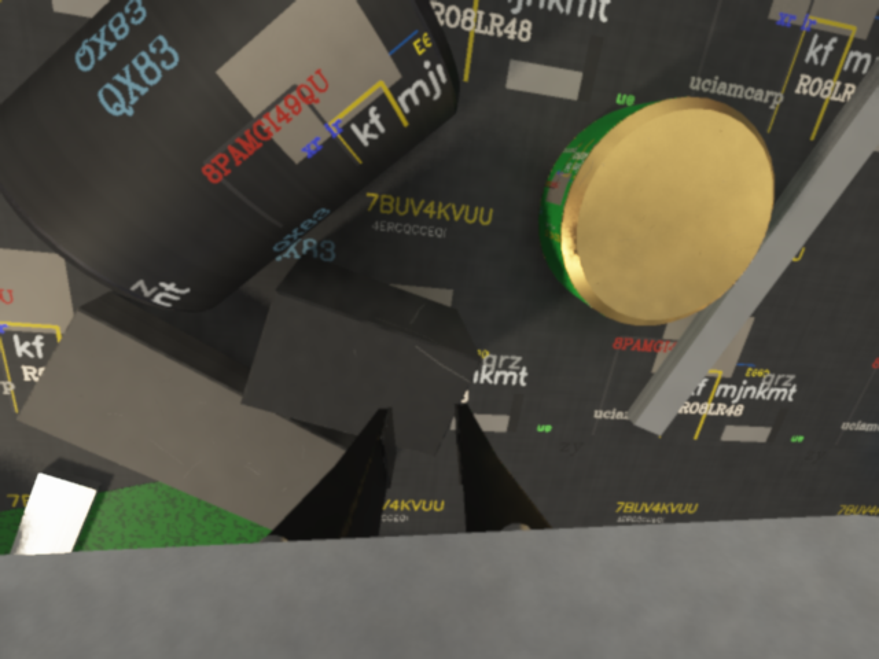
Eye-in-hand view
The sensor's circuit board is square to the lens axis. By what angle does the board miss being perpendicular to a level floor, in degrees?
~67 deg.
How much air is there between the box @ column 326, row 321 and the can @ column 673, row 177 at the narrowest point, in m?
~0.045m.
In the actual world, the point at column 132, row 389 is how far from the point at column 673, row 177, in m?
~0.220m.
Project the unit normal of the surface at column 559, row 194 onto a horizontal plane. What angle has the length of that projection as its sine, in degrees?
~90 deg.
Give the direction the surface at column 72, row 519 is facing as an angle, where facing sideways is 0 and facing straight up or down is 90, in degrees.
~90 deg.
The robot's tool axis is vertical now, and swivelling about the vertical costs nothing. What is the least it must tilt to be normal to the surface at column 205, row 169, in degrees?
~16 deg.
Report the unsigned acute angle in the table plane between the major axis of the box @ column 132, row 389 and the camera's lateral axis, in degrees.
~38 deg.
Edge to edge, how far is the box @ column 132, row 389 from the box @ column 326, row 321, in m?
~0.018m.
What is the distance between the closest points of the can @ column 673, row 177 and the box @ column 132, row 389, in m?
~0.116m.
